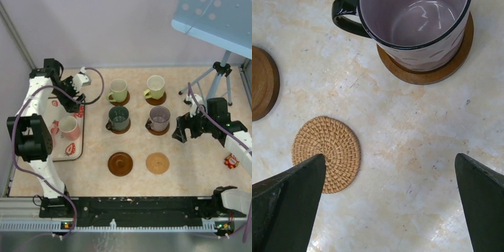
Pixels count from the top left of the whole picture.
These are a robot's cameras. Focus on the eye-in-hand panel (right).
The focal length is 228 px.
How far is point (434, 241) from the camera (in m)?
0.264
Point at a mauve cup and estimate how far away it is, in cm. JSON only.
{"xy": [414, 31], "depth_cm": 25.7}
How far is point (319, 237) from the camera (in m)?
0.302
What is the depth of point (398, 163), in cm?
27.4
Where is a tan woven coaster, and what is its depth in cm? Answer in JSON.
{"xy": [326, 147], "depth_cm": 29.2}
